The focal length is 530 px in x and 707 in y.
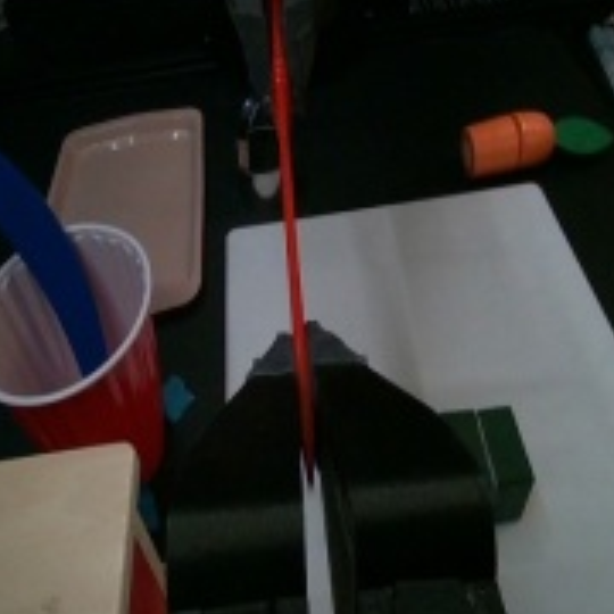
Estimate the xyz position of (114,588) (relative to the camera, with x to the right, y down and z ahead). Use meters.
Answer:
(-0.073, 0.080, 0.200)

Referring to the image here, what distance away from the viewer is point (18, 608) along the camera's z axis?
0.197 metres

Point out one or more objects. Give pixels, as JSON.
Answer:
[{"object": "knife", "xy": [295, 260]}]

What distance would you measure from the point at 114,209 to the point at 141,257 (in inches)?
9.43

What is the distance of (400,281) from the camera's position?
0.416m

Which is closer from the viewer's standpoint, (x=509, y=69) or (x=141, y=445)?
(x=141, y=445)

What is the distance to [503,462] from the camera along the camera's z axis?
0.298 metres

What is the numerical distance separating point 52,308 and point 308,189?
0.843 feet

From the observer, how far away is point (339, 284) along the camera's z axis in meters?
0.419

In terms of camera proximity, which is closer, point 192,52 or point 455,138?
point 455,138

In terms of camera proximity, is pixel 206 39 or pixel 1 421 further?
pixel 206 39

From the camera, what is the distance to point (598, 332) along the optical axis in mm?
378

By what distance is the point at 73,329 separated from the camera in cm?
31.4

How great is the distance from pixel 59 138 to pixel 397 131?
382mm

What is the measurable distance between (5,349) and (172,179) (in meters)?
0.266

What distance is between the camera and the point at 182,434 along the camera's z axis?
1.193ft

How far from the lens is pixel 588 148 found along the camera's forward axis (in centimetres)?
47.5

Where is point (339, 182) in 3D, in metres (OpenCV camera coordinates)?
(0.030, -0.089, 0.497)
